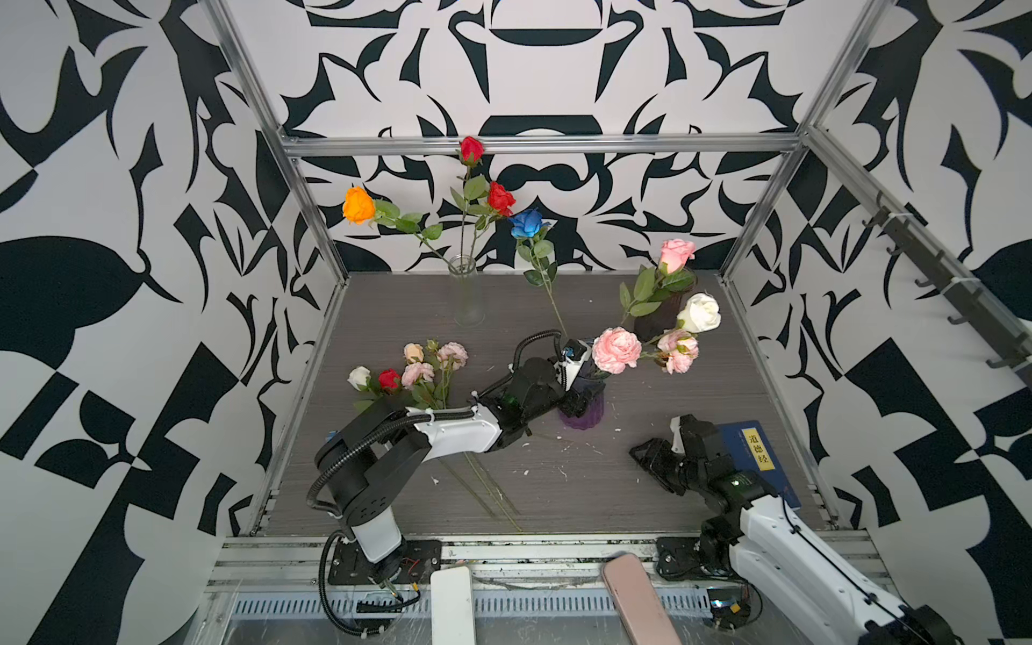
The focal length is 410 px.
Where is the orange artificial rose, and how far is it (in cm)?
(361, 206), 77.4 cm
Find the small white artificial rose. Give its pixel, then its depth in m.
(360, 377), 0.967 m
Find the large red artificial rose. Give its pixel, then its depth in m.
(501, 201), 0.938 m
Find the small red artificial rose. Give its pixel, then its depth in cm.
(472, 149), 90.5 cm
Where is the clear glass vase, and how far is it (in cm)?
(468, 302), 111.2 cm
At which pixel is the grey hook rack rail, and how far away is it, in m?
(1002, 329), 0.541 m
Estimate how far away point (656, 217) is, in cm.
114.8
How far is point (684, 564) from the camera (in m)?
0.74
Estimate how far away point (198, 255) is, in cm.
72.6
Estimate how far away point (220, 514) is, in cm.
76.7
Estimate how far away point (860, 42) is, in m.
0.79
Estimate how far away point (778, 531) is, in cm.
54.3
